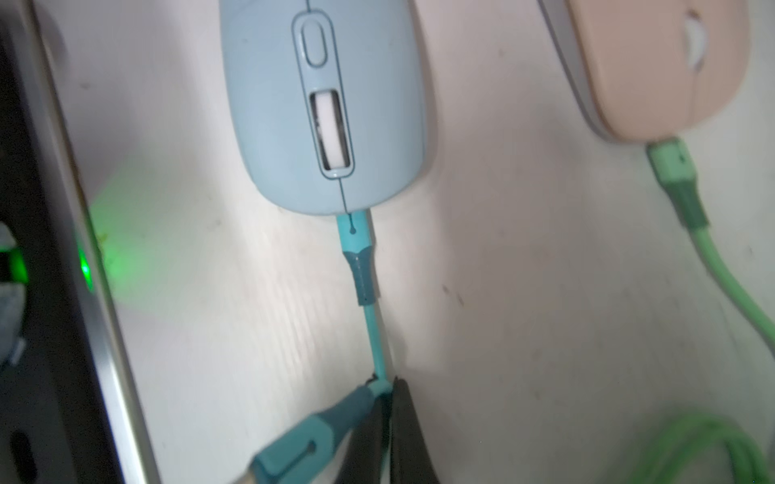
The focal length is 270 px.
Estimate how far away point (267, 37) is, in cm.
8.0
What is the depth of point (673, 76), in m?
0.088
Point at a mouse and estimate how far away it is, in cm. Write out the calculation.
Position in the image: (327, 93)
Endpoints: (230, 109), (424, 99)
Size in pixels = √((424 - 230)² + (109 - 99)²) = 194 px
Real size ≈ 6.1 cm
Depth = focal length · real size / size in pixels = 270 · 6.1 / 194 = 8.5 cm
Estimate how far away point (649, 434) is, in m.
0.094
